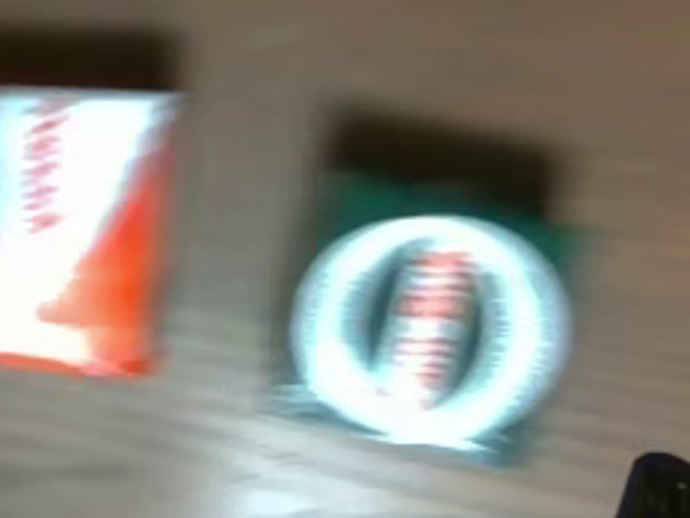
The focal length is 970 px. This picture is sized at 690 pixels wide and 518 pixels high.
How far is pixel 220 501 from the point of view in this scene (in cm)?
28.0

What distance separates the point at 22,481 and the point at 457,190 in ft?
0.485

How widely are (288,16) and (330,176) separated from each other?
0.043 metres

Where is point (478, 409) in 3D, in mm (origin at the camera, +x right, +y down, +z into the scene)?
(30, 36, 248)

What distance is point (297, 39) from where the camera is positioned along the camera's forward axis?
24.4cm

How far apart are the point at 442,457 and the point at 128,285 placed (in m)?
0.104

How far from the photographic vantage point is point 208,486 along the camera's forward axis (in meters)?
0.278

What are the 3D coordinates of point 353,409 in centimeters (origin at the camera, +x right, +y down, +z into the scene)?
(0.1, 3.7, 24.6)

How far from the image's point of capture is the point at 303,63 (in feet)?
0.808

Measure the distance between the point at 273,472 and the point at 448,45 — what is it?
0.413 feet

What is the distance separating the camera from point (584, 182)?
261 mm

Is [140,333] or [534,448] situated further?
[534,448]

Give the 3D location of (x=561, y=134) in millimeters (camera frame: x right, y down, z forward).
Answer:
(52, -32, 257)

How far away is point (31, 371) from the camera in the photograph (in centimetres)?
26.5

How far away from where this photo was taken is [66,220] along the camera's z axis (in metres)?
0.219

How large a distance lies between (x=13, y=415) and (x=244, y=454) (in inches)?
2.63

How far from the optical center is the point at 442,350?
0.243 m

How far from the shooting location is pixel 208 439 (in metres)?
0.274

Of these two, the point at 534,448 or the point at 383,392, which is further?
the point at 534,448

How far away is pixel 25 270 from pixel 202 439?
0.259ft
